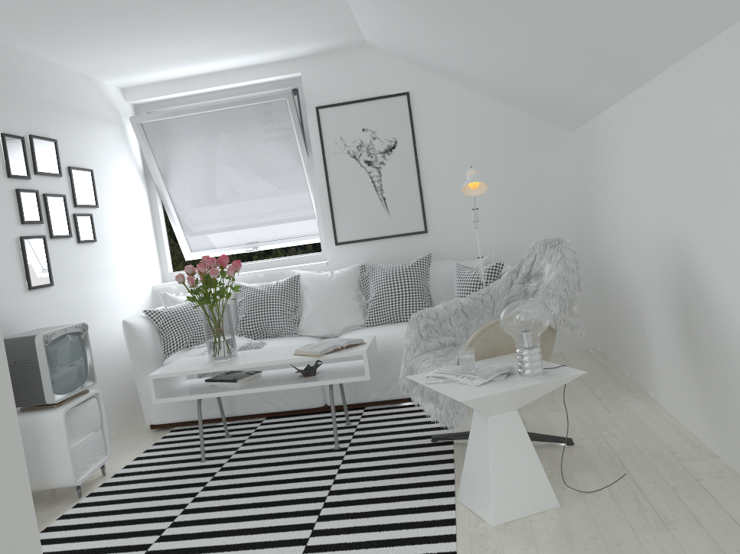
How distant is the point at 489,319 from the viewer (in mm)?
3527

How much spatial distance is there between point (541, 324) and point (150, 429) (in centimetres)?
309

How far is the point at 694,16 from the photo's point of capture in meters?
2.24

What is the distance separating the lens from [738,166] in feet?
7.50

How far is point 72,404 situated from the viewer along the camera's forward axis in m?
3.39

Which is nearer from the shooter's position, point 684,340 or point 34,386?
point 684,340

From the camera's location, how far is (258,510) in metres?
2.91

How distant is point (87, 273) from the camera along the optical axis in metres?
4.48

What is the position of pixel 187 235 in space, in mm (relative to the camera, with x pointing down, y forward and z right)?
(-358, 5874, -1584)

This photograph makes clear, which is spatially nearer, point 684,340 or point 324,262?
point 684,340

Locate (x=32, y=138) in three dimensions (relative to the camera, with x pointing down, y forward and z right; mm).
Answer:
(-823, 4032, -2006)

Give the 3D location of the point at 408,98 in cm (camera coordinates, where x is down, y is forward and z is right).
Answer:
(-135, 511, 29)

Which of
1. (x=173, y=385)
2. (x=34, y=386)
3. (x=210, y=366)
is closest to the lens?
(x=34, y=386)

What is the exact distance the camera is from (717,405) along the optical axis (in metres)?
2.76

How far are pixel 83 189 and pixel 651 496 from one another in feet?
12.7

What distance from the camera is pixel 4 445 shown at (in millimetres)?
551

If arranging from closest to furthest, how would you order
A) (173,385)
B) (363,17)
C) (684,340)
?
(684,340), (173,385), (363,17)

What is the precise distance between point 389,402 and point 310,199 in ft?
6.79

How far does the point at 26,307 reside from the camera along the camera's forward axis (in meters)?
3.80

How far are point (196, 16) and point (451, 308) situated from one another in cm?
223

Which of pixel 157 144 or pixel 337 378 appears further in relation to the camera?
pixel 157 144

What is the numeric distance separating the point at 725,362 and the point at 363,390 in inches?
86.6

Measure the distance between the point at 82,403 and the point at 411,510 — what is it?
1904 mm
